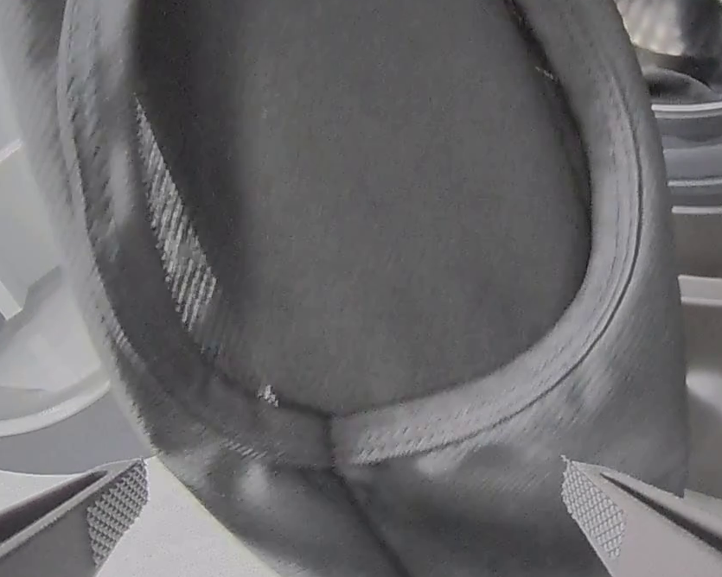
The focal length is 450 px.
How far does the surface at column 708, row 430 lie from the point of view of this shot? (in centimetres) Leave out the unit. 27.5
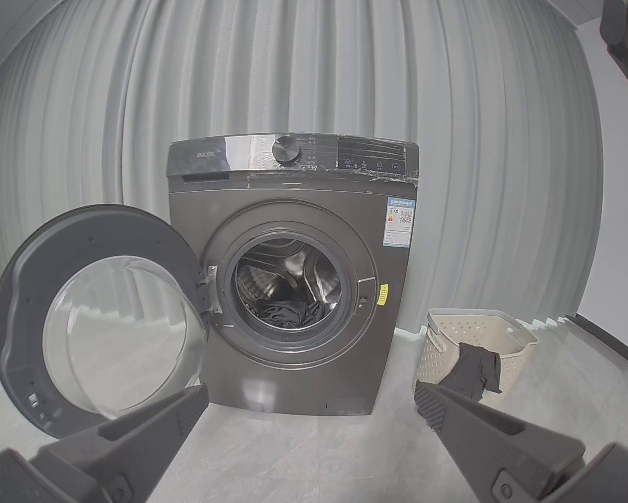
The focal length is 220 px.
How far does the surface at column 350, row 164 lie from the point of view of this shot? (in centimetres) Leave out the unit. 45.2
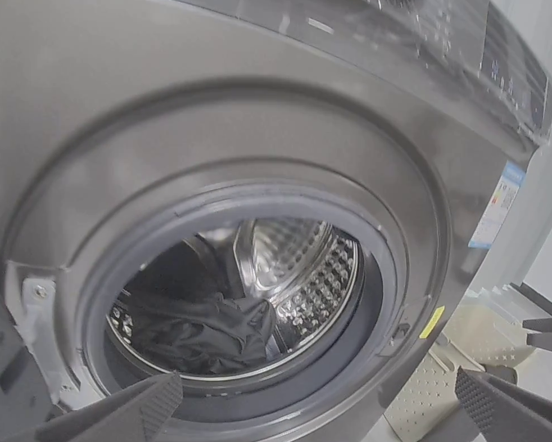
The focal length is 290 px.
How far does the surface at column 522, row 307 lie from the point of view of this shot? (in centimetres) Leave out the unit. 160.8
